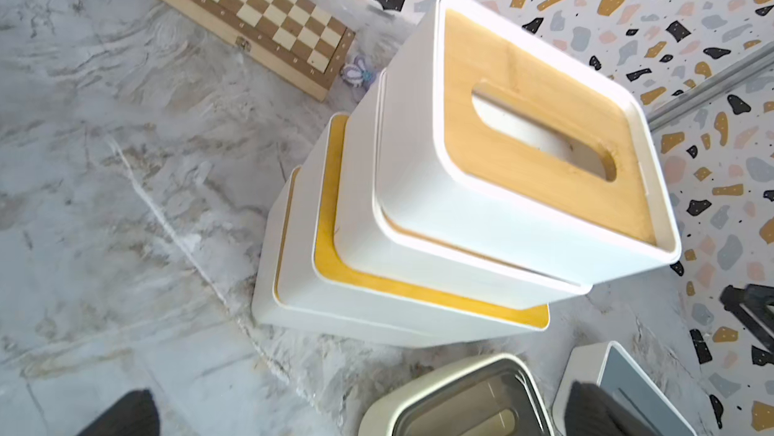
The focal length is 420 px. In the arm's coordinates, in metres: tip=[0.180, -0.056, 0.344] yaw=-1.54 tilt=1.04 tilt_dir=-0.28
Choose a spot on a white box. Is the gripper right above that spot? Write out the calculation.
White box: pixel (506, 129)
Spot straight below the gripper: (183, 413)
Offset right in the picture ≈ 0.116 m
Offset up in the picture ≈ 0.133 m
Picture right, in the arm's axes = (cos(yaw), sin(yaw)) = (cos(-1.54), sin(-1.54)) = (0.031, -1.000)
Picture up, in the arm's axes = (-sin(yaw), cos(yaw)) = (1.000, 0.031)
Move = offset right × picture right + offset up × picture up = 0.116 × (0.031, -1.000) + 0.133 × (1.000, 0.031) = (0.137, -0.112) m
Target = tip + move = (0.180, -0.056) + (0.137, -0.112) = (0.317, -0.168) m
Length of the move = √(0.137² + (-0.112)²) = 0.177 m
Lined up (within 0.02 m)? 0.177 ≥ 0.02, so no
